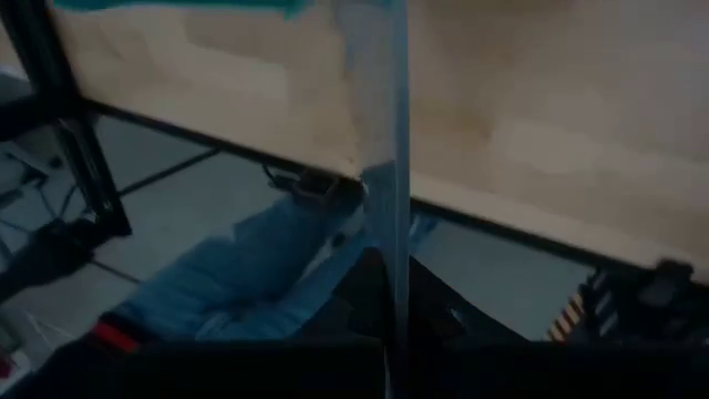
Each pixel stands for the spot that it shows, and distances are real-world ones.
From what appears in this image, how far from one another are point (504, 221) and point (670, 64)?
19.5 centimetres

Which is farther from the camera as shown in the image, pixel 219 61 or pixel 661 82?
pixel 219 61

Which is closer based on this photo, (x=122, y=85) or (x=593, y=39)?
(x=593, y=39)

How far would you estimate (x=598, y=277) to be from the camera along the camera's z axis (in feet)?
1.322

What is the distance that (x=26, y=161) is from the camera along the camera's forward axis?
2028 mm

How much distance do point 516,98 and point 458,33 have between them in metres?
0.079

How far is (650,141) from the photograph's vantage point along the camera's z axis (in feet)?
1.003

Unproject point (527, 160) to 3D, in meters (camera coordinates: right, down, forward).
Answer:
(0.168, -0.040, 0.354)

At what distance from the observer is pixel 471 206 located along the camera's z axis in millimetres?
406

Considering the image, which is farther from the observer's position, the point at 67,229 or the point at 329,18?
the point at 67,229

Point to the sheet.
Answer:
(381,166)

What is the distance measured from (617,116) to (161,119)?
0.551m

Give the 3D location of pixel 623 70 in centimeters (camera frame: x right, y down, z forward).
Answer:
(21.4, -10.5, 28.6)

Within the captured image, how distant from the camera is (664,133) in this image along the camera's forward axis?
298 millimetres

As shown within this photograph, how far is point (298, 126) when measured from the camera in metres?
0.434

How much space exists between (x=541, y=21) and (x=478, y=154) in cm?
12.9

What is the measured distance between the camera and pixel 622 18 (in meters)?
0.269

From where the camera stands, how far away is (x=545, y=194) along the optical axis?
36.7 cm
